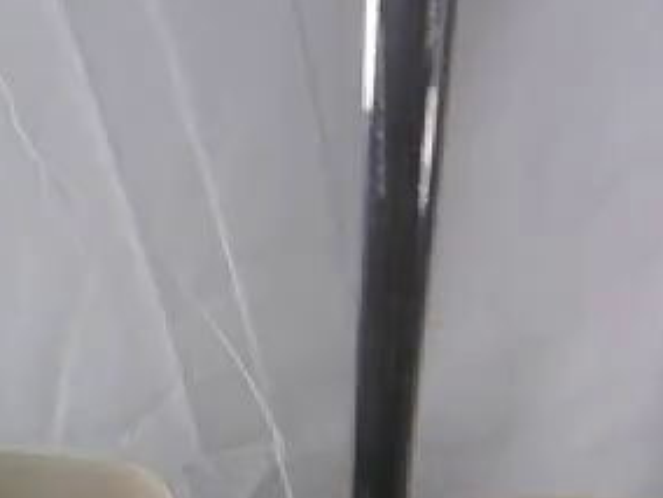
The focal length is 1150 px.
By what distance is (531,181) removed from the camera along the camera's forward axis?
43.7 centimetres

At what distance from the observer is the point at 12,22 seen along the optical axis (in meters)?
0.495

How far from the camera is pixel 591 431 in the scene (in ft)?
1.539

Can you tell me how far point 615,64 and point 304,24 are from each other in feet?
0.392

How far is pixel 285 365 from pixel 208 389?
45 millimetres

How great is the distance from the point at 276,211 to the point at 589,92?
0.142m

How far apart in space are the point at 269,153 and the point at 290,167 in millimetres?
10

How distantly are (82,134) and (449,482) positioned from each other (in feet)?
0.730

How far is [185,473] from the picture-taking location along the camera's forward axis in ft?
1.866

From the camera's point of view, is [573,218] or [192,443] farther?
[192,443]

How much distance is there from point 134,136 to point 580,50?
19.4cm

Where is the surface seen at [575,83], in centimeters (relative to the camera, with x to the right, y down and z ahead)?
(8.8, -6.0, 41.6)

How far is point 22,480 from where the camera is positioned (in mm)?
415

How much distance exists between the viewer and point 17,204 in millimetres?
534

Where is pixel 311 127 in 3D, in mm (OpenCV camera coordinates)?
(-8, -49, 465)

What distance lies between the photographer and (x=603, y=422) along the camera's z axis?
0.466 m

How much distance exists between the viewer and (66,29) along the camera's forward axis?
1.599 ft

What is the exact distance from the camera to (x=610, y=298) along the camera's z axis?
0.444 meters

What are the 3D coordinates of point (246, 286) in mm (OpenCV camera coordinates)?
(-38, 17, 511)
